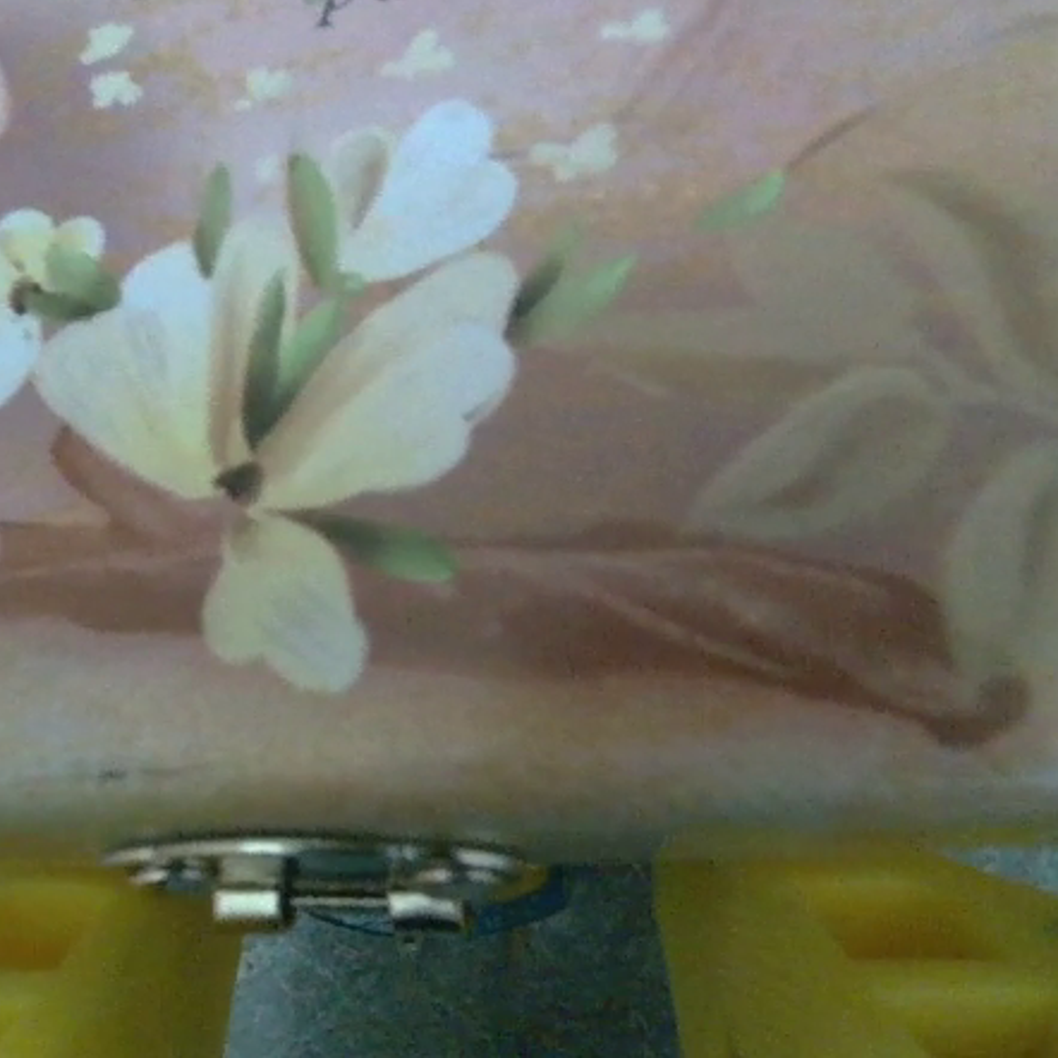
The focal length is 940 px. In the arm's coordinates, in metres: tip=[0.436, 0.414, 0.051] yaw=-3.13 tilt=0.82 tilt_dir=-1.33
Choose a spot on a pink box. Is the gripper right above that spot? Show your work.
Pink box: pixel (680, 391)
Where the gripper would land: (454, 827)
Offset right in the image ≈ 0.024 m
Offset up in the image ≈ 0.021 m
Image right, in the arm's axes = (cos(yaw), sin(yaw)) = (cos(-3.13), sin(-3.13)) = (-1.000, -0.012)
Image up, in the arm's axes = (-sin(yaw), cos(yaw)) = (0.012, -1.000)
Move = offset right × image right + offset up × image up = 0.024 × (-1.000, -0.012) + 0.021 × (0.012, -1.000) = (-0.024, -0.021) m
Goal = tip + move = (0.436, 0.414) + (-0.024, -0.021) = (0.412, 0.393) m
Distance to move = √((-0.024)² + (-0.021)²) = 0.032 m
Lined up (within 0.02 m)? 0.032 ≥ 0.02, so no
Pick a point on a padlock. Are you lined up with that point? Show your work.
Padlock: pixel (372, 884)
Where the gripper would land: (454, 827)
Offset right in the image ≈ 0.007 m (measured in the arm's xy plane; from this camera angle, the point appears left of the landing spot)
Offset up in the image ≈ -0.001 m
Image right, in the arm's axes = (cos(yaw), sin(yaw)) = (cos(-3.13), sin(-3.13)) = (-1.000, -0.012)
Image up, in the arm's axes = (-sin(yaw), cos(yaw)) = (0.012, -1.000)
Move = offset right × image right + offset up × image up = 0.007 × (-1.000, -0.012) + (-0.001) × (0.012, -1.000) = (-0.007, 0.001) m
Goal = tip + move = (0.436, 0.414) + (-0.007, 0.001) = (0.429, 0.415) m
Distance to move = √((-0.007)² + 0.001²) = 0.007 m
Lined up (within 0.02 m)? 0.007 < 0.02, so yes
